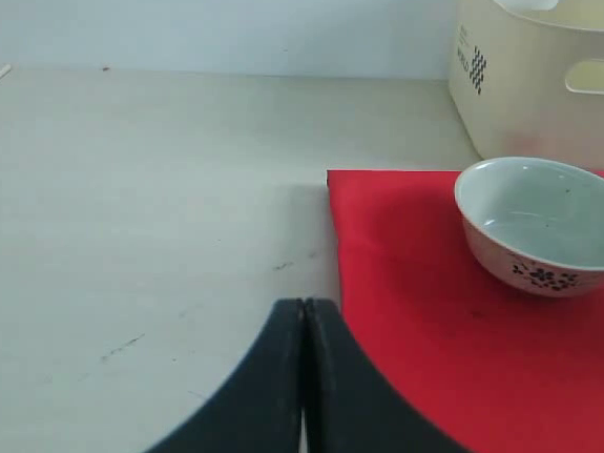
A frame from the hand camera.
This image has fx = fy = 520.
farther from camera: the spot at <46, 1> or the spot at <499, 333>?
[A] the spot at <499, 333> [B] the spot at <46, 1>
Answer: [B]
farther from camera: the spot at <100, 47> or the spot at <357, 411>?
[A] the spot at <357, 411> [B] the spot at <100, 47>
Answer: [B]
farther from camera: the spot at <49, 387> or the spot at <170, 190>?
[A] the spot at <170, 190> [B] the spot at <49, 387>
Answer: [A]
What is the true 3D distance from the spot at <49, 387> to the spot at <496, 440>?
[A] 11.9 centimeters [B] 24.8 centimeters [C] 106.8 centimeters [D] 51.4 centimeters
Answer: [B]
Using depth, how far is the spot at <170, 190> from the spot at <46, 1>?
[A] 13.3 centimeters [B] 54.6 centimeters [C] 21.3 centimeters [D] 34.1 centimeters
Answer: [D]
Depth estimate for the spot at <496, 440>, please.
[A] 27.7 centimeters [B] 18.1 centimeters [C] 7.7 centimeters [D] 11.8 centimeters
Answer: [A]
